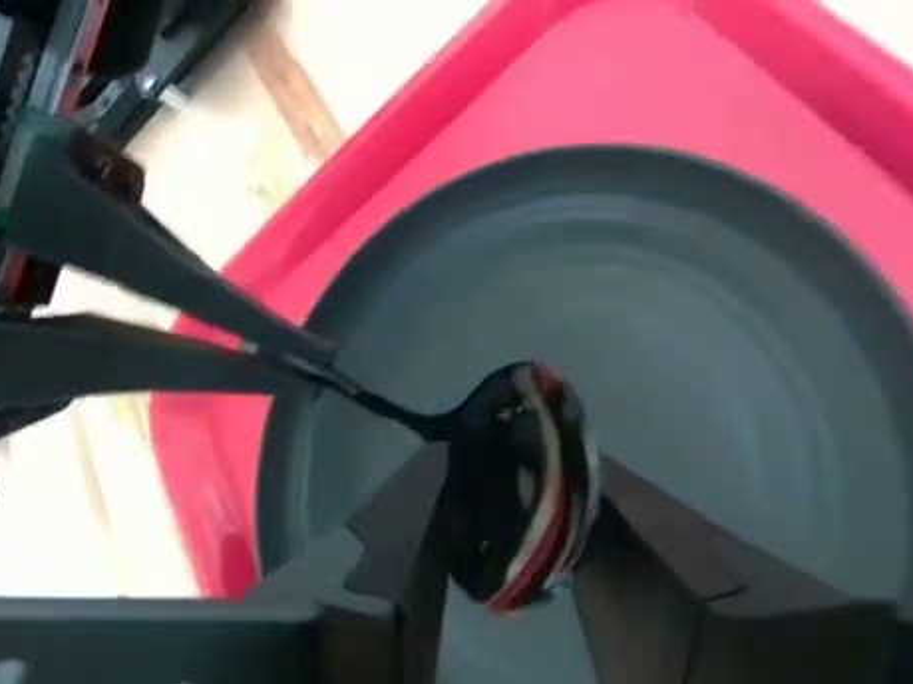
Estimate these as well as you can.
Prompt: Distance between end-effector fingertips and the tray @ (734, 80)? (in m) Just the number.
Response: 0.21

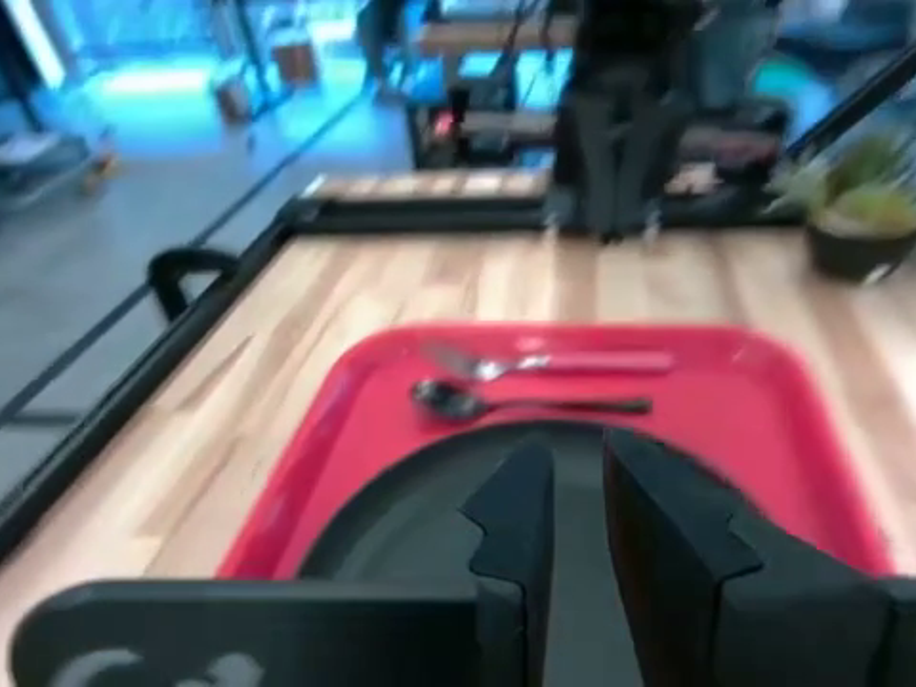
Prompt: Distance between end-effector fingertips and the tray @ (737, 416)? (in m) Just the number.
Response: 0.35

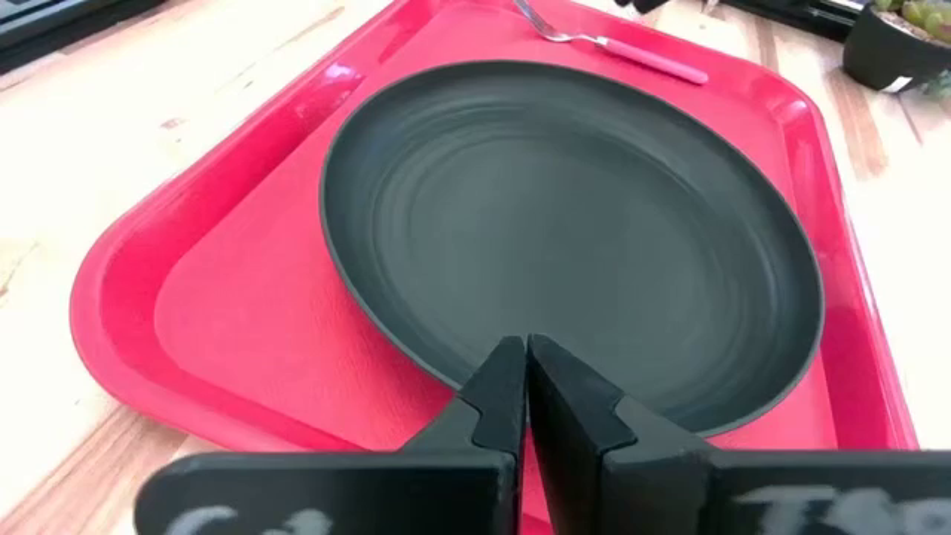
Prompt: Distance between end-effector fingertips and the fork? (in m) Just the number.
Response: 0.40

